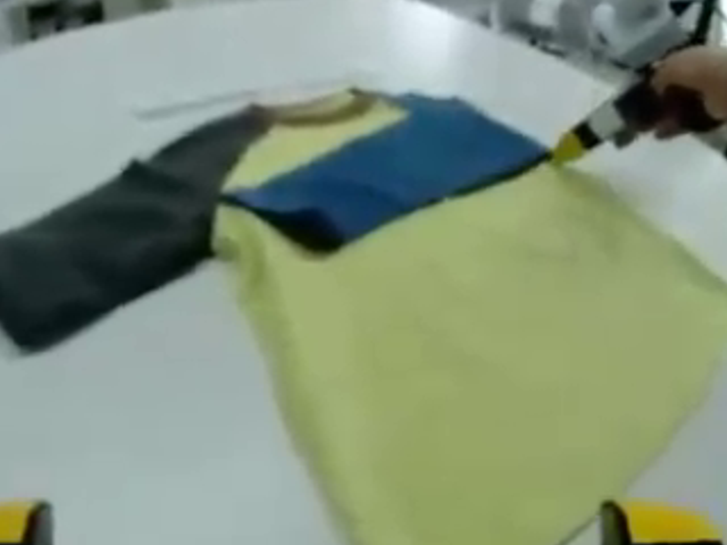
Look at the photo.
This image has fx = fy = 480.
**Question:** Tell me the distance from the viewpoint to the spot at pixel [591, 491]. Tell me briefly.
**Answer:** 0.189m, roughly.

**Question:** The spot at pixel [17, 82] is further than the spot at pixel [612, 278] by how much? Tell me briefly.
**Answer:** 0.229m.

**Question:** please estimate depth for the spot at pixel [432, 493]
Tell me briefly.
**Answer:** I'd estimate 0.185m.

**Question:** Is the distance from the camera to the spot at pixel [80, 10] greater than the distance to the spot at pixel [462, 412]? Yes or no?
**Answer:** Yes

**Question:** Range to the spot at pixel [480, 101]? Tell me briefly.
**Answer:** 0.536m from the camera.

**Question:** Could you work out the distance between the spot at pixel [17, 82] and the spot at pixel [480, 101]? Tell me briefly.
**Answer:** Looks like 0.645m.

